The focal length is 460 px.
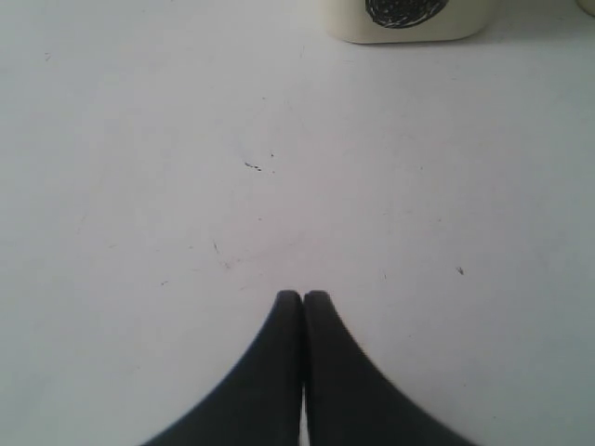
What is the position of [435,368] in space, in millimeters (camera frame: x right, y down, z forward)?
(64, 76, 211)

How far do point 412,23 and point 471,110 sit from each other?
0.330ft

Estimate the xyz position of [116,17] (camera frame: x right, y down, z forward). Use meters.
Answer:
(-0.189, -0.195, 0.487)

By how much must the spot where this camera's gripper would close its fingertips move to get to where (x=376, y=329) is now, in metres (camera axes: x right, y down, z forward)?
(0.038, 0.030, 0.106)

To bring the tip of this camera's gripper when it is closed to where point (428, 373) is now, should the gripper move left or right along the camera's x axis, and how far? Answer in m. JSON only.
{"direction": "right", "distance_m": 0.058}

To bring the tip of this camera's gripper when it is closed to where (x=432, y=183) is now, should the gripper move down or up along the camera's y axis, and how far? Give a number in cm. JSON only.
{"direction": "up", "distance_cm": 4.4}

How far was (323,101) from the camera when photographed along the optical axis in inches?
14.19

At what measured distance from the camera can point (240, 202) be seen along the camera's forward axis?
0.29 metres

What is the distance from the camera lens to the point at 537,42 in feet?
1.32

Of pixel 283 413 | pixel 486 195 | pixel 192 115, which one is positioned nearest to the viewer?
pixel 283 413

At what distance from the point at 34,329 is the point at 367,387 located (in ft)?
0.73

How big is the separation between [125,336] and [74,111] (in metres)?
0.22

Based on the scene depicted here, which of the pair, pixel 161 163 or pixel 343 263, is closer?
pixel 343 263

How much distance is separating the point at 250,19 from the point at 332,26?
9.9cm

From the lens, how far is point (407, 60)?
39.3cm

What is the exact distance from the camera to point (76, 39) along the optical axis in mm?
457

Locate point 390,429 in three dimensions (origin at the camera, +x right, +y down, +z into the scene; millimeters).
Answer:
(13, 30, 62)

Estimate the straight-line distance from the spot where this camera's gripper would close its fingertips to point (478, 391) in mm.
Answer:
125

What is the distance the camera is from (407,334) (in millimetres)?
222

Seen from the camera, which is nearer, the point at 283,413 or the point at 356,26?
the point at 283,413

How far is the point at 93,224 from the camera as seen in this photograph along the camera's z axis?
28.5cm

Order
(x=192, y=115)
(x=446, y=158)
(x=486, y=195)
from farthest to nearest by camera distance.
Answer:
1. (x=192, y=115)
2. (x=446, y=158)
3. (x=486, y=195)

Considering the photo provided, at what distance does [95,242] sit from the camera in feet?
0.90

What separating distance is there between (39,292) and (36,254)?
29mm

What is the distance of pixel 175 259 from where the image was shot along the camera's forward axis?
0.26 m

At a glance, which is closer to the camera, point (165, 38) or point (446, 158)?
point (446, 158)

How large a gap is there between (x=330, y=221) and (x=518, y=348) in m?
0.12
